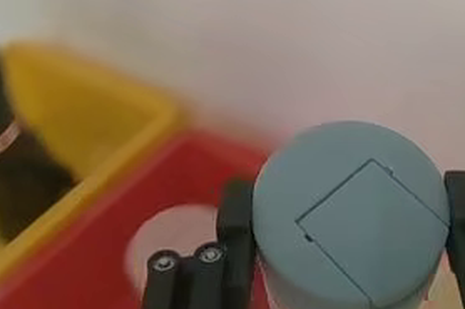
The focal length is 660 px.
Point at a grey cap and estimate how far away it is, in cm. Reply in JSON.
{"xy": [350, 229], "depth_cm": 15.8}
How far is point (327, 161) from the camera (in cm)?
16.7
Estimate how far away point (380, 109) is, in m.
0.343
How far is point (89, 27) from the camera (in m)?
0.457
